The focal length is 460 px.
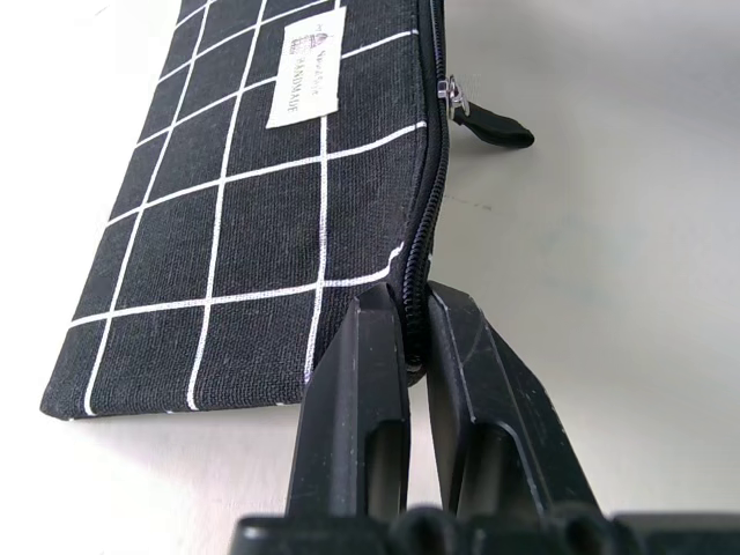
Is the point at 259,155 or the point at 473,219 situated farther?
the point at 473,219

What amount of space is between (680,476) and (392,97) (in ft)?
0.492

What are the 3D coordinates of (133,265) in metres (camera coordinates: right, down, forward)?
(-0.082, -0.004, 0.157)

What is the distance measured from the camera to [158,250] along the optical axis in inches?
6.05

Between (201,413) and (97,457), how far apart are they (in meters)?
0.034

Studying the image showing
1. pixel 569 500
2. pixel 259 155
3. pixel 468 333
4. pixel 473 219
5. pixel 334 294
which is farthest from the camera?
pixel 473 219

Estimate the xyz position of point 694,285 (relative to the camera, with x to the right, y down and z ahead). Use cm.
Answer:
(12.9, 0.3, 18.0)

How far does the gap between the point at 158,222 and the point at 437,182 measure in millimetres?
104

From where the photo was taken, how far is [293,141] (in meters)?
0.147

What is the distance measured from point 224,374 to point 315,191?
0.190 ft

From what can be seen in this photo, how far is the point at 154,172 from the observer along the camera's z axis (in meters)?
0.177

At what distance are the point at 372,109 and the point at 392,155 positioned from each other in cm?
2.1

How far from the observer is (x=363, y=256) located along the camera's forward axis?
118 millimetres

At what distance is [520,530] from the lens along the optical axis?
0.045m

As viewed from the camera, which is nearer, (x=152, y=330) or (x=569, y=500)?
(x=569, y=500)

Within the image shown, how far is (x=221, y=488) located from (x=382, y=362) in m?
0.097

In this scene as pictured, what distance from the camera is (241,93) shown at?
0.173 m

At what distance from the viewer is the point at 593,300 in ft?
0.571

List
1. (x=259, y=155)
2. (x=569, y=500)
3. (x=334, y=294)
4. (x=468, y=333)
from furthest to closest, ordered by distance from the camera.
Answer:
(x=259, y=155), (x=334, y=294), (x=468, y=333), (x=569, y=500)

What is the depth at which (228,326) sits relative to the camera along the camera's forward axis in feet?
0.425

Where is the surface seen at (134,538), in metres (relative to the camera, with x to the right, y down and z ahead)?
(-0.068, 0.076, 0.130)

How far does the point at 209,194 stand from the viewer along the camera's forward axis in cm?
15.3

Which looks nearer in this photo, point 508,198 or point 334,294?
point 334,294
